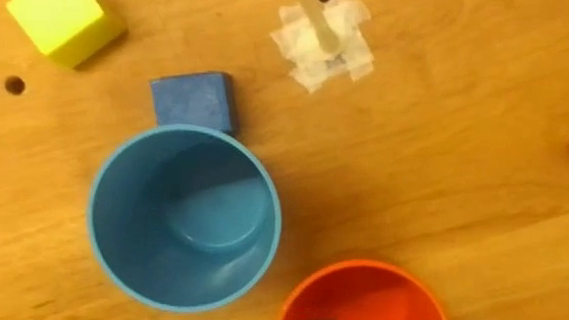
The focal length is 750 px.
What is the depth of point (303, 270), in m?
0.40
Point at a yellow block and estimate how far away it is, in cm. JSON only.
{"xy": [68, 23], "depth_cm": 33.9}
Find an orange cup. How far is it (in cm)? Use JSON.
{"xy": [363, 296], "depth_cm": 39.8}
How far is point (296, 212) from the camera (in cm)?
39.2
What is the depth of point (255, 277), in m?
0.31
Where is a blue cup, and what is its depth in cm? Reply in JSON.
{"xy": [186, 219], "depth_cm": 38.6}
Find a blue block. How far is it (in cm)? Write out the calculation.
Location: (195, 95)
Edge pixels: (155, 111), (233, 102)
Size in the image = √((233 - 155)² + (111 - 102)²) = 79 px
Physical size ≈ 3.7 cm
Distance = focal length × physical size / size in the image = 750 × 3.7 / 79 = 35.1 cm
